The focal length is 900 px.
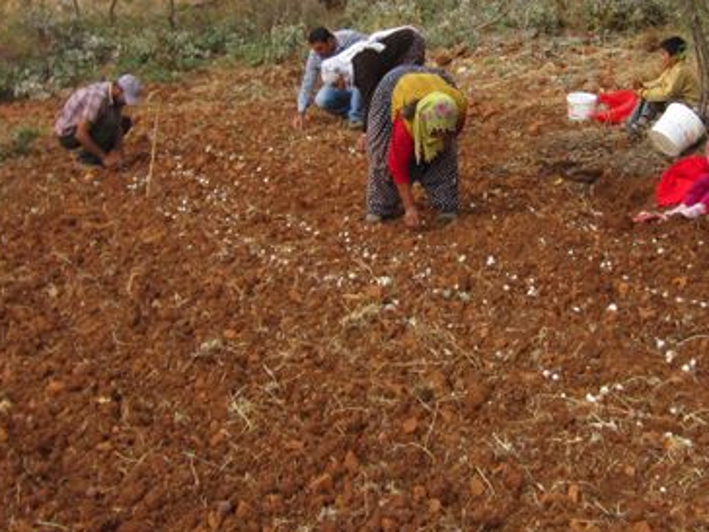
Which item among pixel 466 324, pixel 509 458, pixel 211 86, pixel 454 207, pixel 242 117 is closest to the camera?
pixel 509 458

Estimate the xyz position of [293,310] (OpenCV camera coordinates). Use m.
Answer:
(-0.28, 0.20, 4.12)

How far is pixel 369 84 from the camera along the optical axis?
5316mm

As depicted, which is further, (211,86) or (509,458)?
(211,86)

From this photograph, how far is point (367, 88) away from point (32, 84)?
4.41 m

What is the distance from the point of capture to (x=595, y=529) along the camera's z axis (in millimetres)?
2860

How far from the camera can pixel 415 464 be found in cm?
320

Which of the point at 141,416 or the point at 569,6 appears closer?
the point at 141,416

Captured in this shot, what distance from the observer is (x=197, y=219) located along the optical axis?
5.07 metres

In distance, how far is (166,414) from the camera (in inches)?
137

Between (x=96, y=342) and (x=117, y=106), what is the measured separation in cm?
227

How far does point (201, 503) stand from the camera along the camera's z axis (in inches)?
120

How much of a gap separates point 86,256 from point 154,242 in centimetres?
37

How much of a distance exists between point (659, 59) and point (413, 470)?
4.97 meters

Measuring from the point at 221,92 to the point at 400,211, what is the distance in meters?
3.60

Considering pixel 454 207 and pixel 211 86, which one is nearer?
pixel 454 207

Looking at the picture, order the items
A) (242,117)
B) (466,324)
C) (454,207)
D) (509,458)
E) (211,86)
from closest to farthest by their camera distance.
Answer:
(509,458), (466,324), (454,207), (242,117), (211,86)

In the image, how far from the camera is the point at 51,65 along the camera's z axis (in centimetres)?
876

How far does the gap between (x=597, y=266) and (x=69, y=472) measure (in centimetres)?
250

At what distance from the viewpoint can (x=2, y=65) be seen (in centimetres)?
853

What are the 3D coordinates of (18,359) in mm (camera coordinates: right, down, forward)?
(-1454, 405, 3810)

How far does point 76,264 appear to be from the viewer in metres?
4.63

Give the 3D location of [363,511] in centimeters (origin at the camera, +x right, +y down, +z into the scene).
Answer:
(3, 81, 300)
